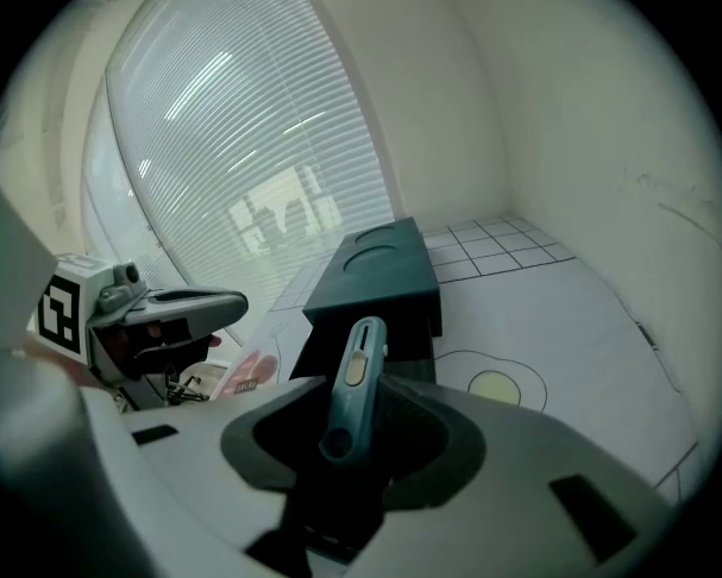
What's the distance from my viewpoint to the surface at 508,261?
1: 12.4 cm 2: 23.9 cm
2
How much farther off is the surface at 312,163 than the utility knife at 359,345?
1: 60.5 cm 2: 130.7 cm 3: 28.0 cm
3
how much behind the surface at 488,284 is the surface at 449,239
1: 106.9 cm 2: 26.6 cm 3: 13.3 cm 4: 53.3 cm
3
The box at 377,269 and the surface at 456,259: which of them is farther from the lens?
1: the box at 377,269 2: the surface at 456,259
2
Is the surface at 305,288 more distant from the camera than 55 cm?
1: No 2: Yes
1
